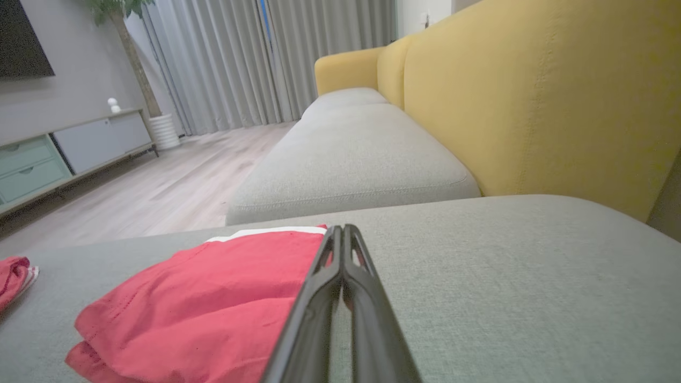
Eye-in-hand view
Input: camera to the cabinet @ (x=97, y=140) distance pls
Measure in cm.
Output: approx. 206.3 centimetres
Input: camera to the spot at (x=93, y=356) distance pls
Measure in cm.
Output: approx. 15.5 centimetres
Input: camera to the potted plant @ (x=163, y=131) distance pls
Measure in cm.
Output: approx. 284.3 centimetres
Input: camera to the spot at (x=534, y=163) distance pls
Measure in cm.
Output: approx. 46.5 centimetres
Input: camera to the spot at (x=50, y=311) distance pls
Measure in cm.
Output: approx. 25.9 centimetres
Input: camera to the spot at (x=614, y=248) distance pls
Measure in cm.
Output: approx. 25.6 centimetres
